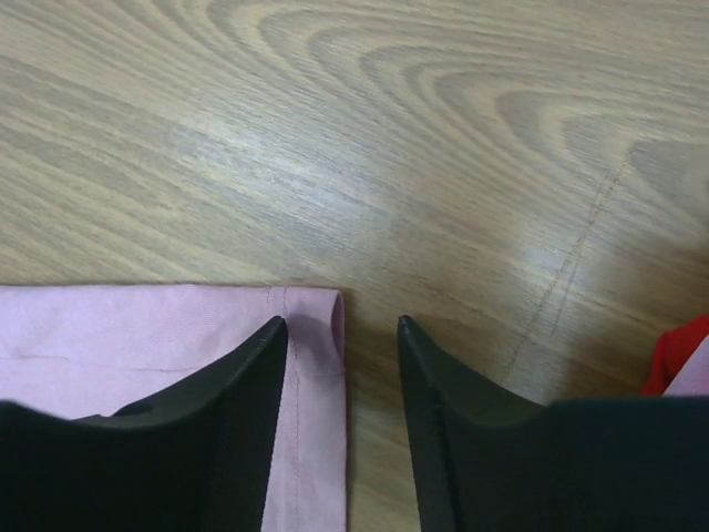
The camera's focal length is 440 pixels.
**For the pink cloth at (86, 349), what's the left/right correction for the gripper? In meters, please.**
left by 0.111 m

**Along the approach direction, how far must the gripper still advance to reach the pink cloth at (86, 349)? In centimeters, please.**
~1.3 cm

